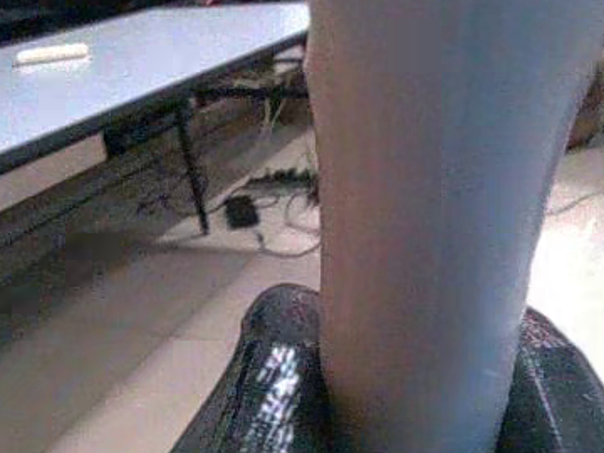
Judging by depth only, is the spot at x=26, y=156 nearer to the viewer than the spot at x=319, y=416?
No.
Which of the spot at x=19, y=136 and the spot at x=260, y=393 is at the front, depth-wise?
spot at x=260, y=393
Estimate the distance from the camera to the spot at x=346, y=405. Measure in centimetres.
6.7
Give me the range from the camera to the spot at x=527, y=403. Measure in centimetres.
7.0
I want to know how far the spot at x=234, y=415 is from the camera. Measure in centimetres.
6.4
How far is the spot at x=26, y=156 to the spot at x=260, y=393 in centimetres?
75.2
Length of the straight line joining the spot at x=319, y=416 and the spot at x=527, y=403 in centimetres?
2.2
